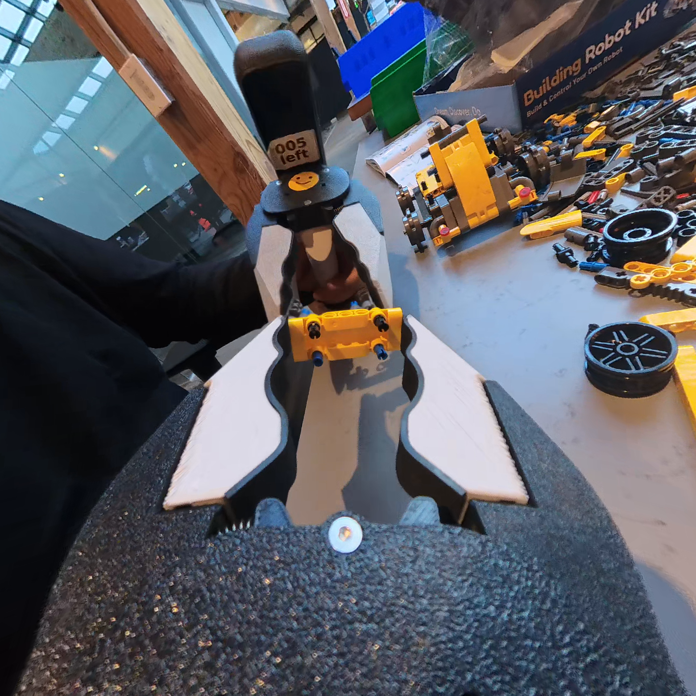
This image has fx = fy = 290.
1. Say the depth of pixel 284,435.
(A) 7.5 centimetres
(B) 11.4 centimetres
A
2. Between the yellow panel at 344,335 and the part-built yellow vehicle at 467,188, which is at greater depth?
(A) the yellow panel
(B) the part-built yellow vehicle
B
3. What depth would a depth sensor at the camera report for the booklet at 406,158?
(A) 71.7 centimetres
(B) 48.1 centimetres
B
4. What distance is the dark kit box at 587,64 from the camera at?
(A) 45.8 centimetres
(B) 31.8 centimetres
B
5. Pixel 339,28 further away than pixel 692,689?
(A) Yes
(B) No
A
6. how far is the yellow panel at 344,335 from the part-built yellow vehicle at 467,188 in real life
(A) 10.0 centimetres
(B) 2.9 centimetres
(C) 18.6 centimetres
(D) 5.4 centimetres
C
